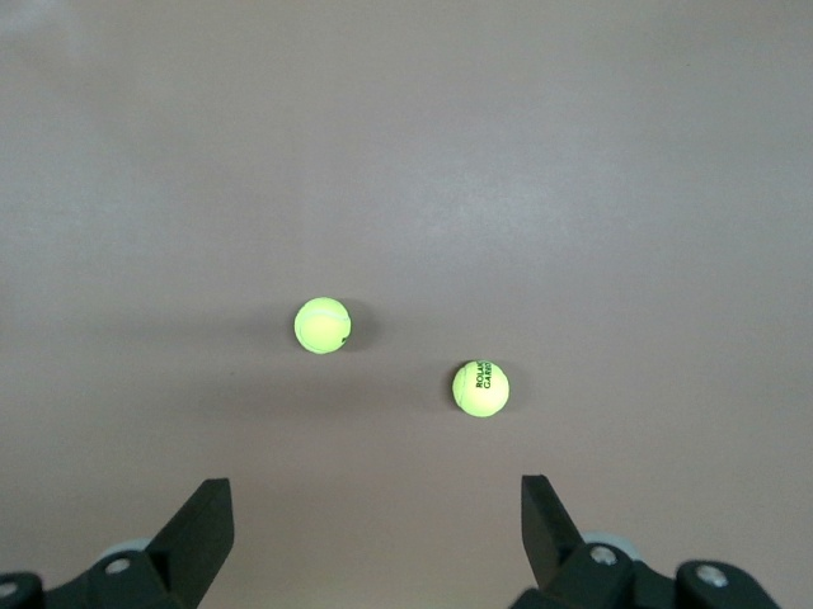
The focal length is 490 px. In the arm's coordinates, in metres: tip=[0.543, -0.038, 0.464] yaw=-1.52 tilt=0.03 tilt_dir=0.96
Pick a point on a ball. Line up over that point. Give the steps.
Ball: at (480, 383)
Going straight down, the gripper lands at: (407, 317)
Offset right in the image ≈ 0.086 m
Offset up in the image ≈ -0.073 m
Image right, in the arm's axes = (cos(yaw), sin(yaw)) = (cos(-1.52), sin(-1.52)) = (0.051, -0.999)
Image up, in the arm's axes = (-sin(yaw), cos(yaw)) = (0.999, 0.051)
Move = offset right * image right + offset up * image up = 0.086 * (0.051, -0.999) + (-0.073) * (0.999, 0.051) = (-0.069, -0.090) m
Target = tip + move = (0.543, -0.038) + (-0.069, -0.090) = (0.474, -0.128) m
Length of the move = sqrt((-0.069)^2 + (-0.090)^2) = 0.113 m
Lined up before the move (within 0.02 m)? 0.113 >= 0.02, so no
